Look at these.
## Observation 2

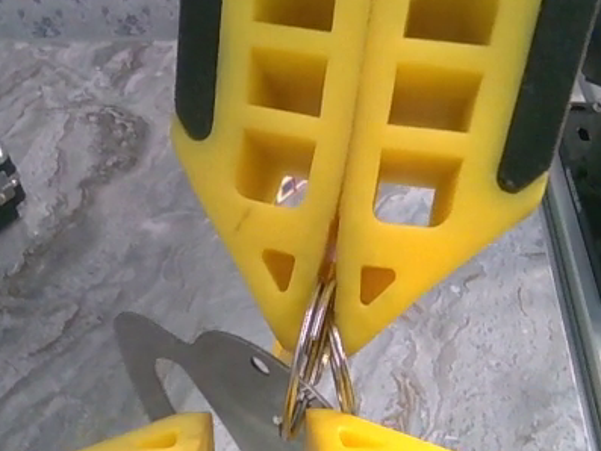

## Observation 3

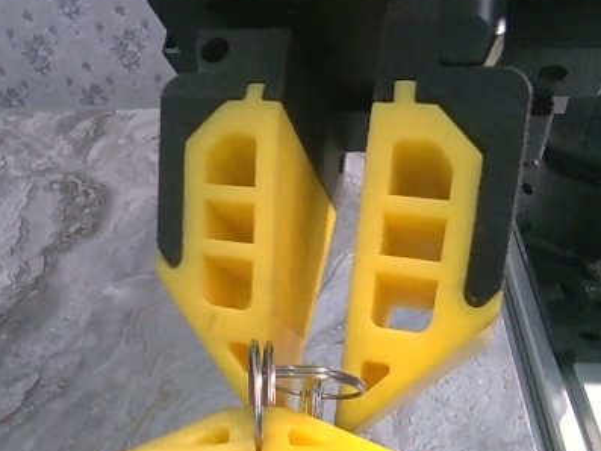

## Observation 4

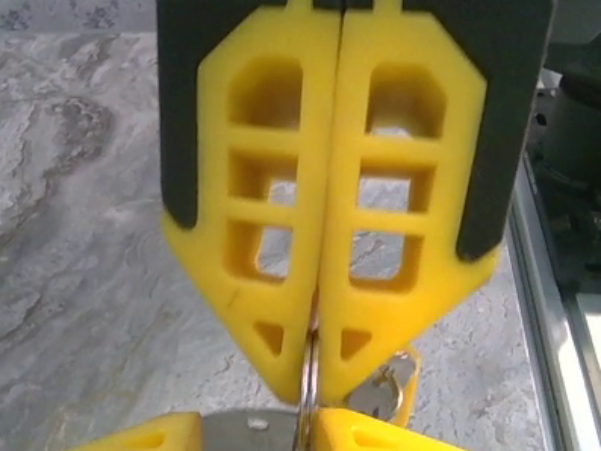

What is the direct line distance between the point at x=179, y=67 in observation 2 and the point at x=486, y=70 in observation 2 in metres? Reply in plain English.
Straight-line distance, the point at x=179, y=67 in observation 2 to the point at x=486, y=70 in observation 2: 0.041 m.
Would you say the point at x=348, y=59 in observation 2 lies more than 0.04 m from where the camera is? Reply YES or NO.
YES.
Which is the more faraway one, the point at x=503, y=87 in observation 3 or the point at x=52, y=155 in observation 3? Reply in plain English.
Looking at the point at x=503, y=87 in observation 3 and the point at x=52, y=155 in observation 3, the one further back is the point at x=52, y=155 in observation 3.
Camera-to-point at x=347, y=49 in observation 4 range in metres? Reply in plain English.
The range from the camera to the point at x=347, y=49 in observation 4 is 0.079 m.
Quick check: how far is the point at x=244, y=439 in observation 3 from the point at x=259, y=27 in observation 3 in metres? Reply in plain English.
A string stretched from the point at x=244, y=439 in observation 3 to the point at x=259, y=27 in observation 3 would measure 0.084 m.
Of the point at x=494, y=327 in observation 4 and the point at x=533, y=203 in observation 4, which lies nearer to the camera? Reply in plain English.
Weighing the point at x=494, y=327 in observation 4 against the point at x=533, y=203 in observation 4 for camera distance, the nearer is the point at x=494, y=327 in observation 4.
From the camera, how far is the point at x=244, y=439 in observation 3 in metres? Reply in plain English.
The point at x=244, y=439 in observation 3 lies at roughly 0.079 m from the camera.
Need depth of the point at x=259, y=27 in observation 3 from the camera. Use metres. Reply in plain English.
The point at x=259, y=27 in observation 3 has a depth from the camera of 0.124 m.
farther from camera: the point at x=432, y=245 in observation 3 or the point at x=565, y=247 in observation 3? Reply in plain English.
Comparing the point at x=432, y=245 in observation 3 with the point at x=565, y=247 in observation 3, the object at greater depth is the point at x=565, y=247 in observation 3.
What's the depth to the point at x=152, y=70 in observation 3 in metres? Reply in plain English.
In camera coordinates, the point at x=152, y=70 in observation 3 has a depth of 0.699 m.
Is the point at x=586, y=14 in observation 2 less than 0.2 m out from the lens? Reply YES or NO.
YES.
